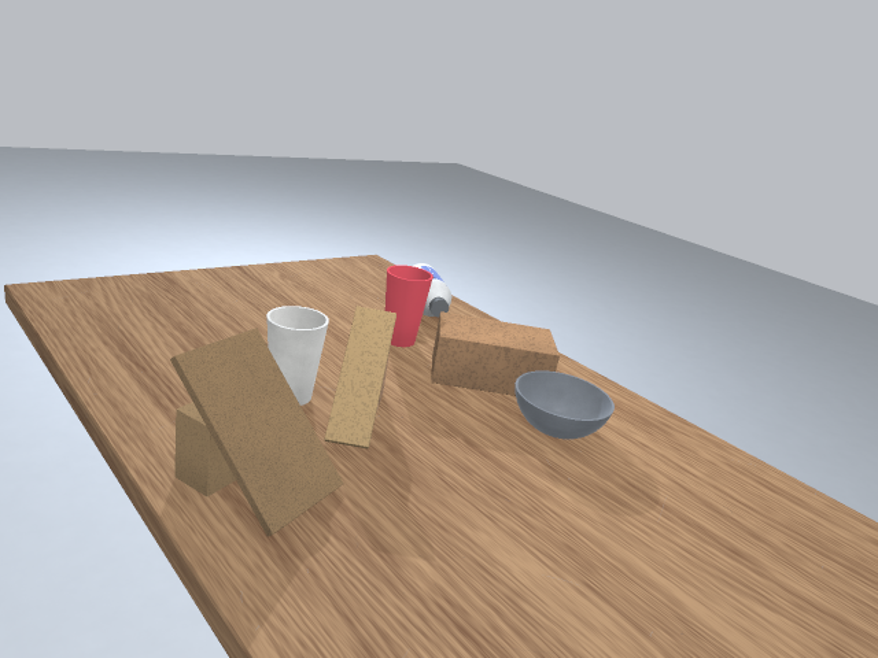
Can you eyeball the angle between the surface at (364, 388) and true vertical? 47°
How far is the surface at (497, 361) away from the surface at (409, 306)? 0.158 m
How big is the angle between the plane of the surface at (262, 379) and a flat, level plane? 44°
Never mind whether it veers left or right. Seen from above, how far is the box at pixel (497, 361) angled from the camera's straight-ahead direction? 87°
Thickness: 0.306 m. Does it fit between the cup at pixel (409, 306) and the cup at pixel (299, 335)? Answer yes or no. no
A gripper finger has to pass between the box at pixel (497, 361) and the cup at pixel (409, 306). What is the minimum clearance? 0.031 m
